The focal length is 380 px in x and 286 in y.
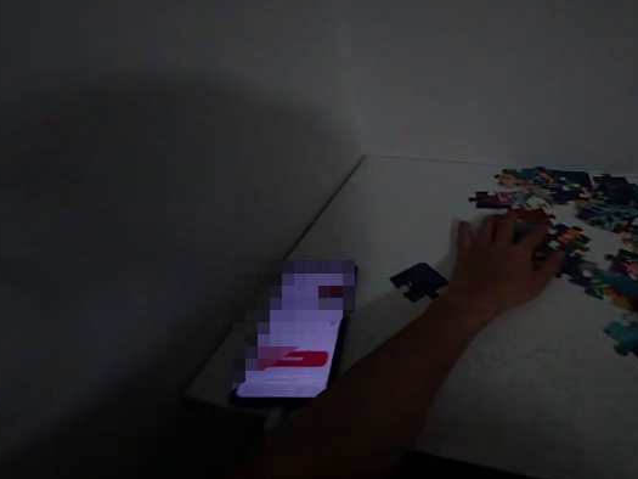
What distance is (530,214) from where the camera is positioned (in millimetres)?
425

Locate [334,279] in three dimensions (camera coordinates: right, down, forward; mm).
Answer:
(19, 55, 428)

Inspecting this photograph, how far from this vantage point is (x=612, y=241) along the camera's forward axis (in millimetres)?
373

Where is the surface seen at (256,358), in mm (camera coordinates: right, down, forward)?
(-49, 138, 393)

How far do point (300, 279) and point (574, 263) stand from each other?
299mm

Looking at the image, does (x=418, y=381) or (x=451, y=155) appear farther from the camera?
(x=451, y=155)

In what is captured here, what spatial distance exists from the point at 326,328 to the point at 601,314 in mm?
256

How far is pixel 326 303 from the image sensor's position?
0.435 meters

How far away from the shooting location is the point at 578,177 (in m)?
0.466

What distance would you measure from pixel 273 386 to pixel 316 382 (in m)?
0.033

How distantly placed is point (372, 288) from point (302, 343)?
0.307ft

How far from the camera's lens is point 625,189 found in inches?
16.83

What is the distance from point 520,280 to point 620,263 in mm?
134

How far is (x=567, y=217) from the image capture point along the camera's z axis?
41.4cm

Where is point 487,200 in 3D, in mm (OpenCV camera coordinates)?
(221, -66, 467)

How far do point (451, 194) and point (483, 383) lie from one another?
11.97 inches

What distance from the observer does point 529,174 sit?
0.486m

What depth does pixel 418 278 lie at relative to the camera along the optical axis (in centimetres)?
40.4

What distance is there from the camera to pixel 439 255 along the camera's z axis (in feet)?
1.370
